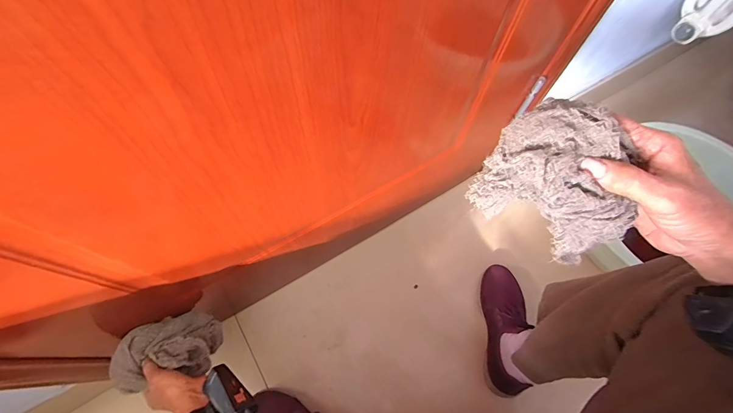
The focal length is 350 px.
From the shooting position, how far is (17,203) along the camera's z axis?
0.786ft

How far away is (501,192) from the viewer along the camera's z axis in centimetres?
26.9

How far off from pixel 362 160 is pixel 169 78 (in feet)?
0.88

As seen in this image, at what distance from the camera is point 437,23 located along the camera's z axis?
326 millimetres

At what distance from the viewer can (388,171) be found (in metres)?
0.56

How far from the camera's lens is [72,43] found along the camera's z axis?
18.0 centimetres

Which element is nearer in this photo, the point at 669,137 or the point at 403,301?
the point at 669,137

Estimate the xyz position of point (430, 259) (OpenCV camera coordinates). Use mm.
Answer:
(137, 114, 755)

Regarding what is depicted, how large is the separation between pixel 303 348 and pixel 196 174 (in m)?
0.50

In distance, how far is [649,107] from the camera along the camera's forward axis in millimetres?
966

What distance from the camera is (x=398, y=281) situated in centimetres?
76.0

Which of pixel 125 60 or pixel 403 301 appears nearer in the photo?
pixel 125 60

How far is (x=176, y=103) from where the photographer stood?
0.24 m

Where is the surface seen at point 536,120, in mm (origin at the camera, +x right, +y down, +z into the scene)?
(122, -62, 251)

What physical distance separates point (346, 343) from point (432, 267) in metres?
0.24

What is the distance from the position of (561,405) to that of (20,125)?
0.82 m

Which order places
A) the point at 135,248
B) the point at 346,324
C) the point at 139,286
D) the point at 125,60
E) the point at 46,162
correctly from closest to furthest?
1. the point at 125,60
2. the point at 46,162
3. the point at 135,248
4. the point at 139,286
5. the point at 346,324

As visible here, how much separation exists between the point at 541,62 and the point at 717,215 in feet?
1.35

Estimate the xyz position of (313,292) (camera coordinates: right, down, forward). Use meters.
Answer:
(-0.114, 0.184, 0.753)

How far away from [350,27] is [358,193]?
1.023 feet

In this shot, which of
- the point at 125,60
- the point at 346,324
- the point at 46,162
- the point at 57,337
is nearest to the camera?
the point at 125,60

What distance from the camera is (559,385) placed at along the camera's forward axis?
0.65 metres

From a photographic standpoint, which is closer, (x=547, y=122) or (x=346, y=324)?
(x=547, y=122)
